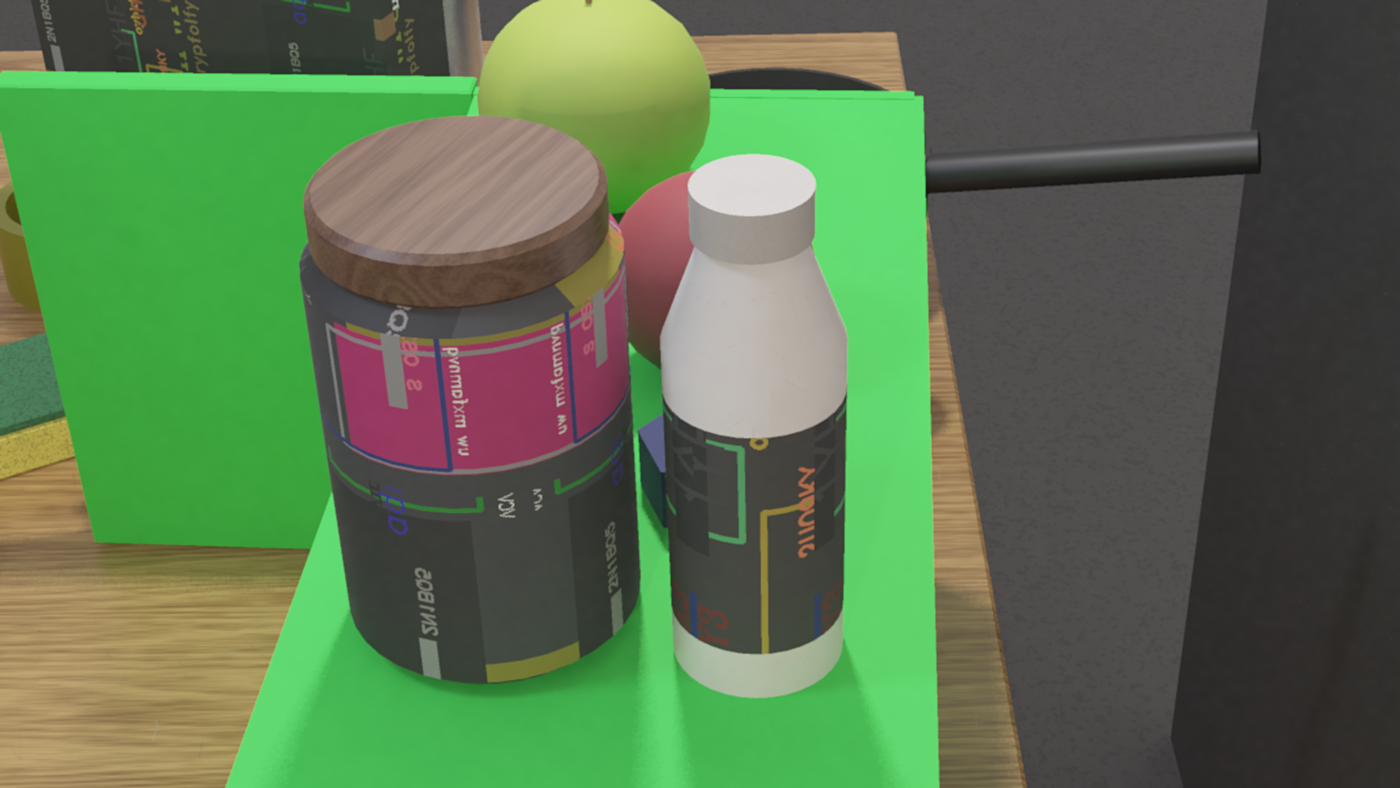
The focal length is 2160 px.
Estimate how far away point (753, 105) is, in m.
0.85
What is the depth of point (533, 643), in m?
0.56
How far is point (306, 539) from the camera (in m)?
1.01
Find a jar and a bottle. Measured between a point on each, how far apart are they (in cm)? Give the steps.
Jar: at (475, 394), depth ~ 51.5 cm
Bottle: at (755, 436), depth ~ 52.0 cm
Gap across the image ~ 6.8 cm
Depth gap = 52.0 - 51.5 = 0.5 cm
Total distance = sqrt(gap across the image**2 + depth gap**2) = sqrt(6.8**2 + 0.5**2) = 6.8 cm
